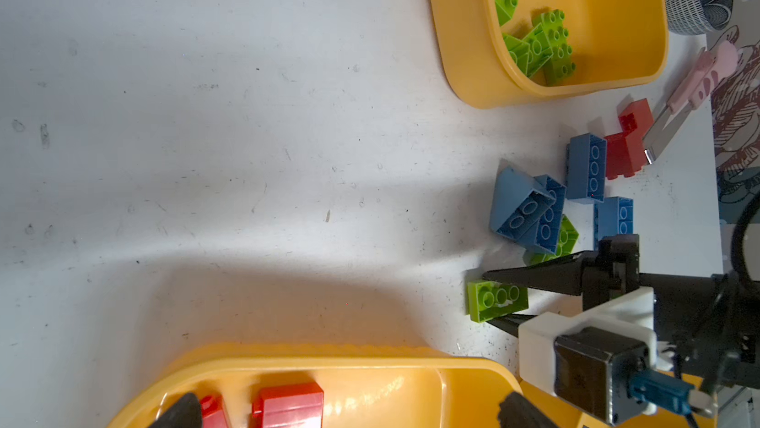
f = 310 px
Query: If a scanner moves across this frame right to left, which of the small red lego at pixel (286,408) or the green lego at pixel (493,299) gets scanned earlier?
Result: The green lego
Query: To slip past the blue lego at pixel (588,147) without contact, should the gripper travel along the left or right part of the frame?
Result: Left
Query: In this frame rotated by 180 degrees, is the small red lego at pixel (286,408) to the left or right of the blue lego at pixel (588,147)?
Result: Right
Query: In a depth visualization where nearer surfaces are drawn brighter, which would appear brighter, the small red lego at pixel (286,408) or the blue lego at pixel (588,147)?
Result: The small red lego
